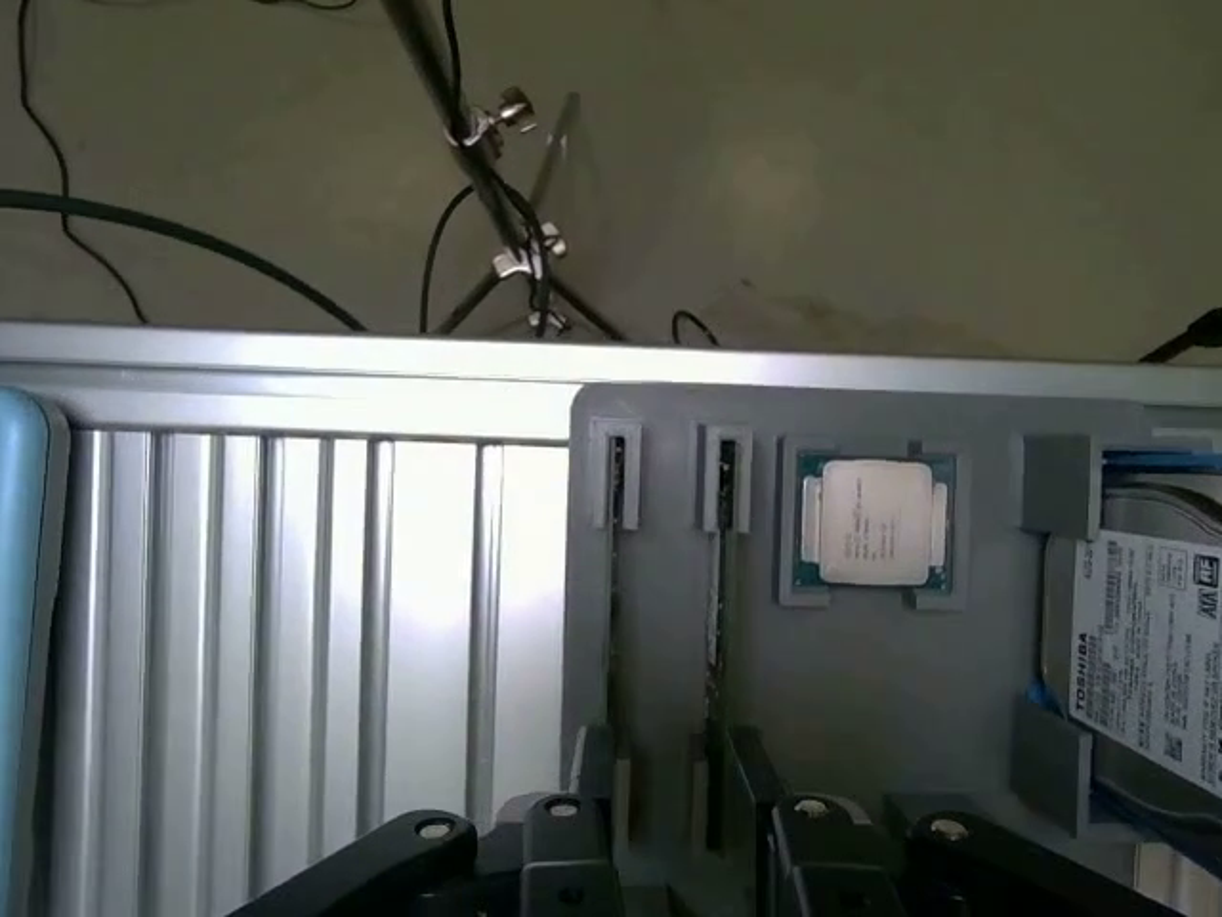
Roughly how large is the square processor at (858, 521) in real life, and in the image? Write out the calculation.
Actual size ≈ 5.1 cm
Opposite edges: (796, 520), (947, 524)
Size in the image = sqrt((947 - 796)^2 + (524 - 520)^2) = 151 px
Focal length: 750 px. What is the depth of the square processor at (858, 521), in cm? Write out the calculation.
Distance = focal length * actual size / size in the image = 750 * 5.1 / 151 = 25.3 cm
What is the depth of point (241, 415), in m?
0.269
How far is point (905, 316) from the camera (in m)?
1.136
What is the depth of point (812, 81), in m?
1.136
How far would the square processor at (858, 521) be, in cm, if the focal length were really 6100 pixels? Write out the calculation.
Distance = focal length * actual size / size in the image = 6100 * 5.1 / 151 = 206.0 cm
